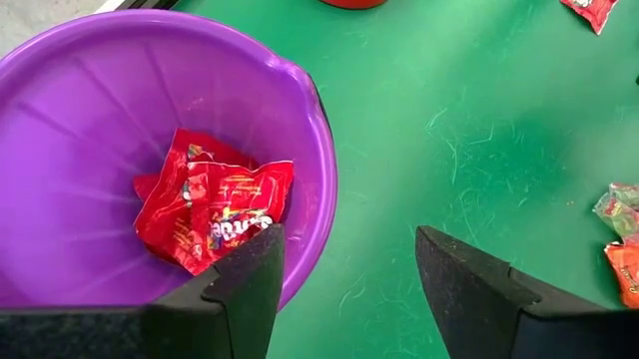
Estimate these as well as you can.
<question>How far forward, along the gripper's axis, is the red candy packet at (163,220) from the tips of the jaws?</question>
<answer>3.9 inches</answer>
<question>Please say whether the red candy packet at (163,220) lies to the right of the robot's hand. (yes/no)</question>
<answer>No</answer>
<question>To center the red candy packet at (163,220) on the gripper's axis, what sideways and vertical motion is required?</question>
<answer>Left by 4.6 inches / down by 1.7 inches</answer>
